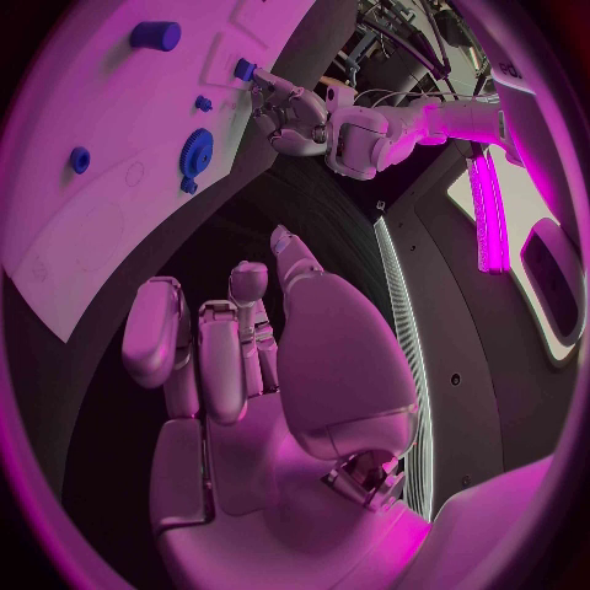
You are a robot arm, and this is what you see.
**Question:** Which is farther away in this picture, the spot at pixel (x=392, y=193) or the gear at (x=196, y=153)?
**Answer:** It's the spot at pixel (x=392, y=193).

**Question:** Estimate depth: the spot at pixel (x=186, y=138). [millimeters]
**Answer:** Roughly 153 mm.

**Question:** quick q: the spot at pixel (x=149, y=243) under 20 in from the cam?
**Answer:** yes

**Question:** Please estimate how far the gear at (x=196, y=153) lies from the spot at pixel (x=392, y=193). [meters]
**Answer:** 3.526 m or so.

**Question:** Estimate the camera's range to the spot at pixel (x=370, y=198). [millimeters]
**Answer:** Maybe 2814 mm.

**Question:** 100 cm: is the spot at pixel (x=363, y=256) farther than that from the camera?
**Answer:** yes

